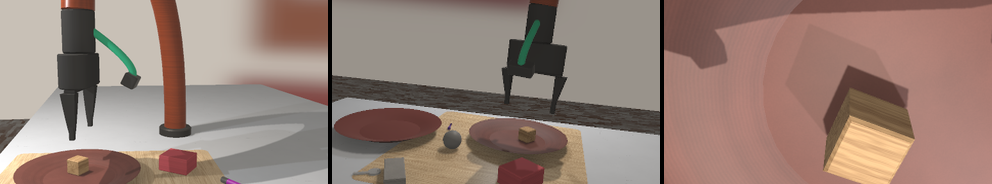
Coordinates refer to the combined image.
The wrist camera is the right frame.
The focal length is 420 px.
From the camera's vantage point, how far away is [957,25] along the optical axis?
0.563 feet

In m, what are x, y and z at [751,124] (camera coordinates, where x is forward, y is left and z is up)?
(0.196, 0.034, -0.015)

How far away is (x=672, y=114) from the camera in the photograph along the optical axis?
18.4 centimetres

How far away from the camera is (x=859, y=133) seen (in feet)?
0.538

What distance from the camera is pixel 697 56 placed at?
0.574 feet

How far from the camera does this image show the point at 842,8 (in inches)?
6.76

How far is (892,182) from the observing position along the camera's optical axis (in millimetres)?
209

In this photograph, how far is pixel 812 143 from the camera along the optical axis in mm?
201

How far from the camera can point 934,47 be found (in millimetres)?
176

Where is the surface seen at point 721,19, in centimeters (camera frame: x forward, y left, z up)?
(16.9, 4.1, 2.8)
